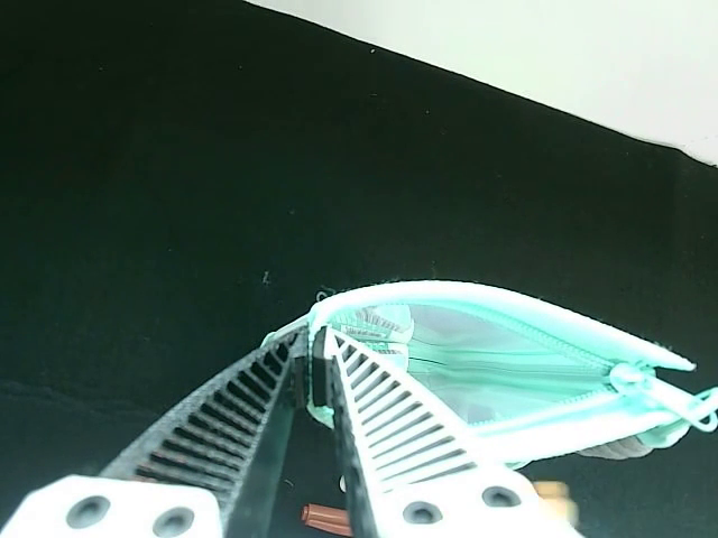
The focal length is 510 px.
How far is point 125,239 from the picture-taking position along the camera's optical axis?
0.270 m

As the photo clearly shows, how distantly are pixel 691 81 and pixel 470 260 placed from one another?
0.224 m

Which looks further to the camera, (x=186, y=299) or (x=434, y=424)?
(x=186, y=299)

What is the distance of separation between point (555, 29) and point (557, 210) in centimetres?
12.4

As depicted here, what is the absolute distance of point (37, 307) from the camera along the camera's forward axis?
256 millimetres

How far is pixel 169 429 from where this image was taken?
86mm

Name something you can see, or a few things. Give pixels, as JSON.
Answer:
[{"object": "zip", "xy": [505, 365]}, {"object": "pouch", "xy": [494, 337]}]

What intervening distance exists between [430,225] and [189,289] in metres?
0.145

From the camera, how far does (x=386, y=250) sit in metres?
0.301

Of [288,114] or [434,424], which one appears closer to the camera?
[434,424]

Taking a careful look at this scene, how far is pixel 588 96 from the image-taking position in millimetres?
347

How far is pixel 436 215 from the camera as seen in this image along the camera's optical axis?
1.023 feet

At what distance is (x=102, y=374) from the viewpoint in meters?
0.258

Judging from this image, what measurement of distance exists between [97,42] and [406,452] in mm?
284

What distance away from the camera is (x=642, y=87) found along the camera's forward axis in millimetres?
358

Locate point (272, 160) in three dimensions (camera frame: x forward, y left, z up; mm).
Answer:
(292, 43, 58)

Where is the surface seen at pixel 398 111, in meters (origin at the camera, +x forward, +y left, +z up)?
(0.313, -0.032, 0.093)
